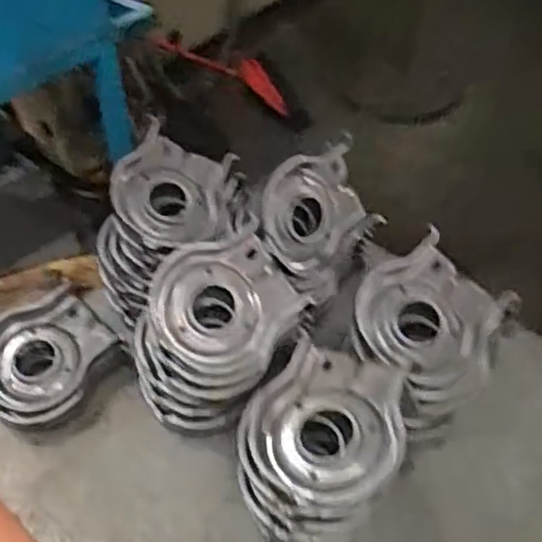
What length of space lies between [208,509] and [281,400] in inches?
4.41

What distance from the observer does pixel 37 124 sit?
1.812m

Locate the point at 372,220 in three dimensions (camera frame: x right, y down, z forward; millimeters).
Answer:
(97, -48, 638)

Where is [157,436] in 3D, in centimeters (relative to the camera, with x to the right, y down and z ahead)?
(-10.1, 14.6, 53.7)

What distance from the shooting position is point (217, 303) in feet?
1.736

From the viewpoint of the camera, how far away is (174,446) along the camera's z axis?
1.742 ft

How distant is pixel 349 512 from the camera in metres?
0.416

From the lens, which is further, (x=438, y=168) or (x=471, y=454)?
(x=438, y=168)

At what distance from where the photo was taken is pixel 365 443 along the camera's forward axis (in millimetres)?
431

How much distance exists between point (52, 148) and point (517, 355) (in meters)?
1.597

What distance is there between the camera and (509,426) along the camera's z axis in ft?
1.824

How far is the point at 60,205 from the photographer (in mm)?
1551

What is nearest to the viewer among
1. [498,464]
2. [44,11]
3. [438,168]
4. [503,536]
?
[503,536]

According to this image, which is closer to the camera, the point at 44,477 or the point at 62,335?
the point at 44,477

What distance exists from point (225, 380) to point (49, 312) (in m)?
0.198

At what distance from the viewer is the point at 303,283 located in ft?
1.934

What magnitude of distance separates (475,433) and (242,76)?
6.663 feet

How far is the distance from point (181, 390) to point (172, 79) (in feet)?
5.694

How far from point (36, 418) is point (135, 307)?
14.5cm

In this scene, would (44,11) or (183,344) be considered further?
(44,11)

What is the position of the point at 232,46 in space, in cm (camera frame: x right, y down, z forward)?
(-15.7, -84.4, 246.4)

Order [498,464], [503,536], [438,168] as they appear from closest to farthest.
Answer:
[503,536] < [498,464] < [438,168]

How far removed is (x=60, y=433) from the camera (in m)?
0.540
